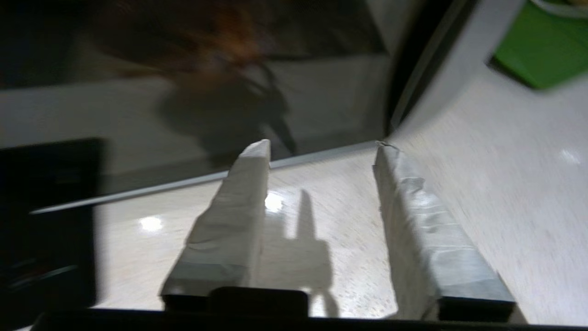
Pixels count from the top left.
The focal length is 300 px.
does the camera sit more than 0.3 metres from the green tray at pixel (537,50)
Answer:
yes
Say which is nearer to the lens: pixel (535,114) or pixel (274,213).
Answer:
Pixel (274,213) is in front.
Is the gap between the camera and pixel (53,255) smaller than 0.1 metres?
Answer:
no
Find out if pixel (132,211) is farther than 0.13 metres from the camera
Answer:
yes
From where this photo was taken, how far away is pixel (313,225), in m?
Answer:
0.316 metres or so.
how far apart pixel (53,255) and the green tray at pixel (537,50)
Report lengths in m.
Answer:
0.671 metres
